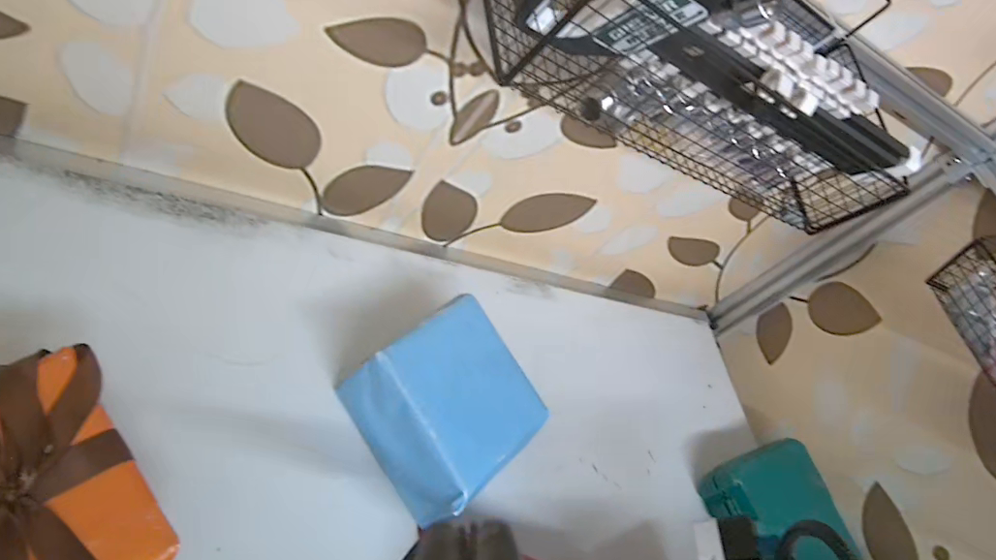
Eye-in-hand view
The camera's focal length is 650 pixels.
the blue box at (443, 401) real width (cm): 14.5
